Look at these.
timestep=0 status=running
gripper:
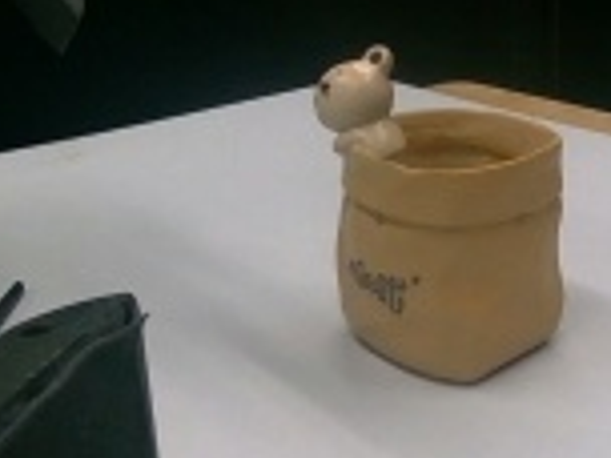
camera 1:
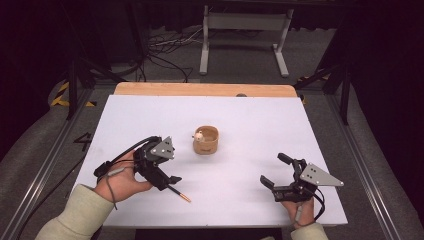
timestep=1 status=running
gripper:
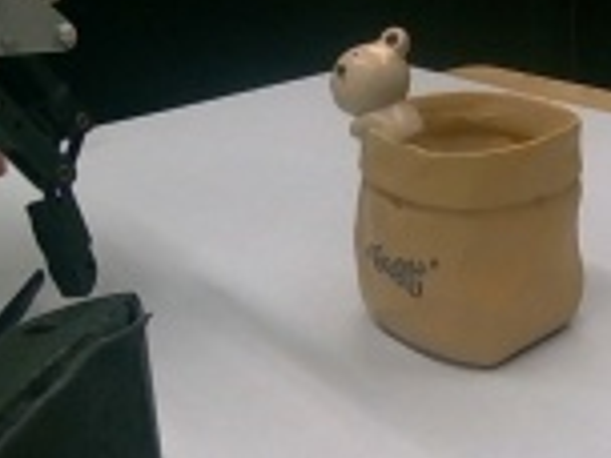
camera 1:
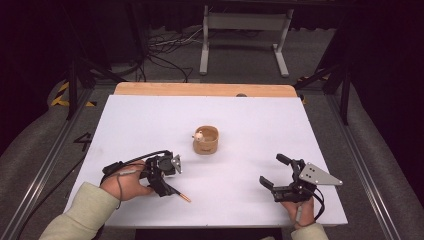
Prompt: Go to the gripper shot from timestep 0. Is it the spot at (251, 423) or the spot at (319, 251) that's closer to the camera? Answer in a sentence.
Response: The spot at (251, 423) is closer.

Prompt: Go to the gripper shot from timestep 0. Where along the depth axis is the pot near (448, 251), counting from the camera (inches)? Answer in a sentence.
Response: The depth is 10.9 in.

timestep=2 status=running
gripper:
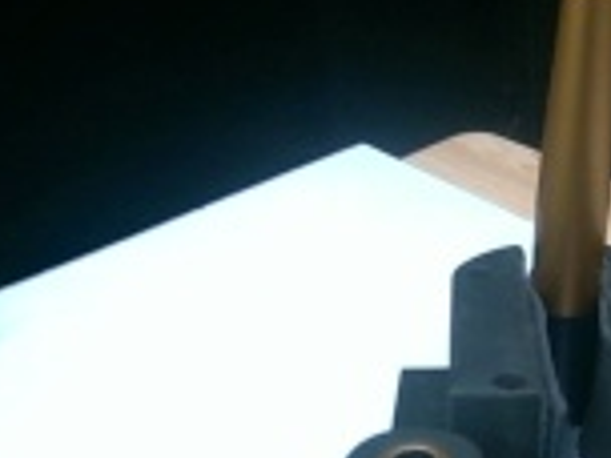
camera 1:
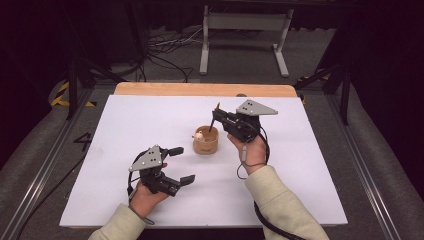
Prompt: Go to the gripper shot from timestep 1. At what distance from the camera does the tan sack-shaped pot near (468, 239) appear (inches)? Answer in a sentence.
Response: The camera is 10.8 in from the tan sack-shaped pot near (468, 239).

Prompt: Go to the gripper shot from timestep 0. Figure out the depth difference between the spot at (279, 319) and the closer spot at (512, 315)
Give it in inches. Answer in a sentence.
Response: My estimate is 2.8 in.

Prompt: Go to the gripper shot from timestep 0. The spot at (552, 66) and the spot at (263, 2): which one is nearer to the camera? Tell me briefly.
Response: the spot at (263, 2)

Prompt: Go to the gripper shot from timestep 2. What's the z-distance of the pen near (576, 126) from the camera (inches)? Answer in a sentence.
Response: The pen near (576, 126) sits about 3.5 in away.

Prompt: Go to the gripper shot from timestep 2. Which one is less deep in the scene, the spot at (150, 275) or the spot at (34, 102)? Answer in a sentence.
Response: The spot at (150, 275) is in front.

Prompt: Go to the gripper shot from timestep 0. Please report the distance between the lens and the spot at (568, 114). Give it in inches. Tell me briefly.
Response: Around 25.8 in.

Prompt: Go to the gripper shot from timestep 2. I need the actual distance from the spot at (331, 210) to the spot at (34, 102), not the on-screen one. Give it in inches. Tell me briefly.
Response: Best guess: 22.2 in.

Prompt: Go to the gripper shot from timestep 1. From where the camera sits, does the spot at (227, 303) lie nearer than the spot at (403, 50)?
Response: No

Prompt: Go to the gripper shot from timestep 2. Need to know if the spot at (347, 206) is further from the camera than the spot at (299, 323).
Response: Yes

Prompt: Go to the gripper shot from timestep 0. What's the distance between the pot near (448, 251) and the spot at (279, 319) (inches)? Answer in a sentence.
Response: My estimate is 4.1 in.

